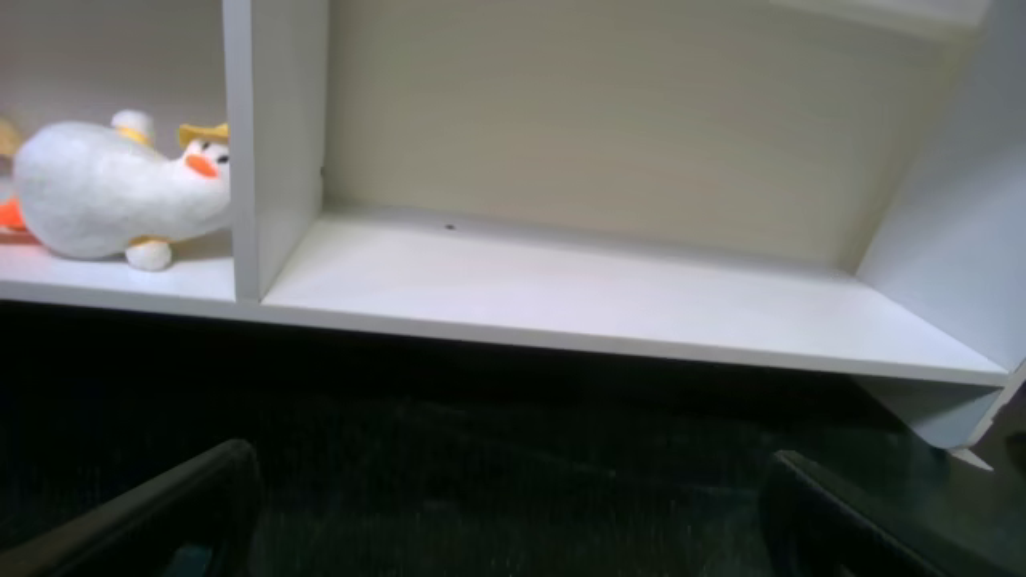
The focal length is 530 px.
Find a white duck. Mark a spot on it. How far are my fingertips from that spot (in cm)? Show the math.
Where the fingertips would meet: at (511, 455), depth ~ 9.9 cm
White duck: at (113, 199), depth ~ 29.2 cm
Ahead = object depth - fingertip depth = 29.2 - 9.9 = 19.3 cm
Right of the fingertips ~ -22.3 cm
Down from the fingertips ~ -8.3 cm
Total distance = sqrt(ahead**2 + right**2 + down**2) = sqrt(19.3**2 + (-22.3)**2 + (-8.3)**2) = 30.6 cm
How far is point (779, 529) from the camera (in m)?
0.090
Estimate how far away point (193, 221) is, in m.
0.313
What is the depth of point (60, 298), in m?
0.293
